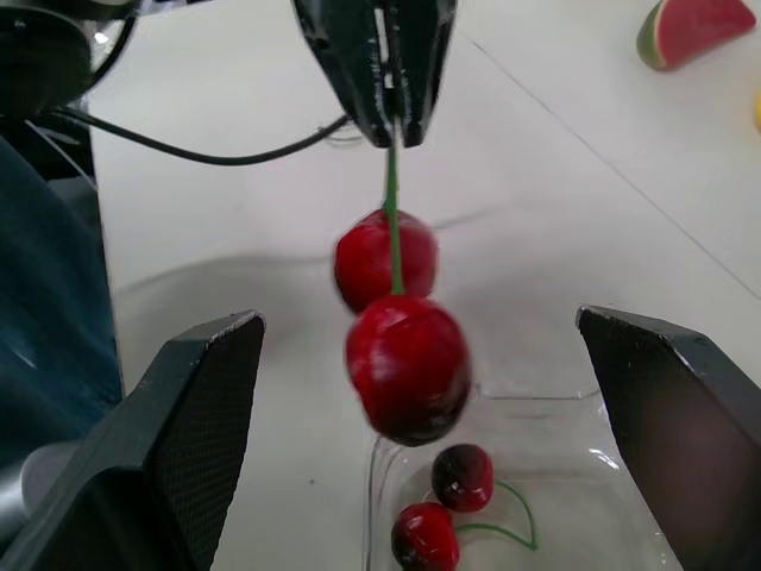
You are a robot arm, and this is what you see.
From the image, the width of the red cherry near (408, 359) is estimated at 2.1 centimetres.
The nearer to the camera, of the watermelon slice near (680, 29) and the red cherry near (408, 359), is the red cherry.
